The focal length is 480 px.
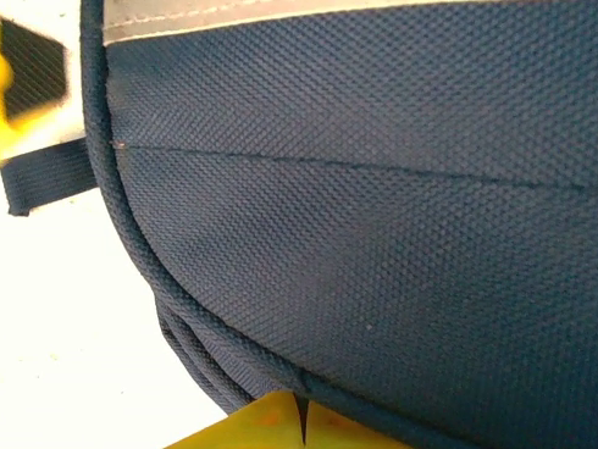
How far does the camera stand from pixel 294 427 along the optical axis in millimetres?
74

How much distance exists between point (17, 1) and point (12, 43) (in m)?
0.179

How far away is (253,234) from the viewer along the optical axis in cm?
8.3

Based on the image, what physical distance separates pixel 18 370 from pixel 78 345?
0.042 meters

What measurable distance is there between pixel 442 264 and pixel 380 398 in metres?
0.024

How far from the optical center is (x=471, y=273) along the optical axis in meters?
0.063

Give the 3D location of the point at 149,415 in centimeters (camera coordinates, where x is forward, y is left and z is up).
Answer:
(21.9, 7.0, -8.9)

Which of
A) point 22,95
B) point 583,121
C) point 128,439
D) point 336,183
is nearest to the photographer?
point 583,121

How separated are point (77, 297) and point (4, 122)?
14.7 centimetres

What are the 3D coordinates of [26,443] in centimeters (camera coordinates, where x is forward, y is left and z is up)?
(24.1, 14.1, -11.4)

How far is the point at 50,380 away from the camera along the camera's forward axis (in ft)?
0.777

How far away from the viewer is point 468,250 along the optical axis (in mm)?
62

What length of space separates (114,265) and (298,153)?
0.583 ft

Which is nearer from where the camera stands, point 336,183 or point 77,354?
point 336,183

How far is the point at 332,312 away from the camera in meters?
0.076

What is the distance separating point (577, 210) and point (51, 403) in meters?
0.257

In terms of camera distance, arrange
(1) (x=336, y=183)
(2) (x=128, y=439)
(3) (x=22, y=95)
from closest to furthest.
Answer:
1. (1) (x=336, y=183)
2. (3) (x=22, y=95)
3. (2) (x=128, y=439)

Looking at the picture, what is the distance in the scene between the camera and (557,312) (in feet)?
0.192

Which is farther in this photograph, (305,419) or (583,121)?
(305,419)

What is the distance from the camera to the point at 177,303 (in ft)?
0.294

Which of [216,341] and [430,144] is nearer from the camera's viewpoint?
[430,144]

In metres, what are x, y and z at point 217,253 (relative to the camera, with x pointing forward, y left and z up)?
(0.087, 0.015, -0.005)

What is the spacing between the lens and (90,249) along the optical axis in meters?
0.232
